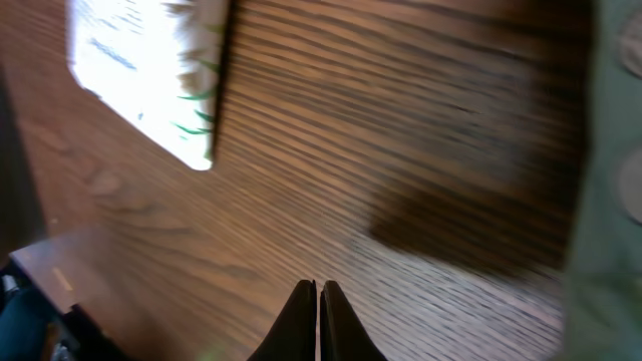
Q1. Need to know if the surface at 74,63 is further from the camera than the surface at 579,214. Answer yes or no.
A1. Yes.

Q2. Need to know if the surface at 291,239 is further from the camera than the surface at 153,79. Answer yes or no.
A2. Yes.

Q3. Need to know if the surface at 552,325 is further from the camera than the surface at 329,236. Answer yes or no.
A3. No.

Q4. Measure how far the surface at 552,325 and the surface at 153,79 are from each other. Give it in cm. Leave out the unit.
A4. 14.1

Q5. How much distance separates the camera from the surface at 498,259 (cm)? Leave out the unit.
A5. 8.9

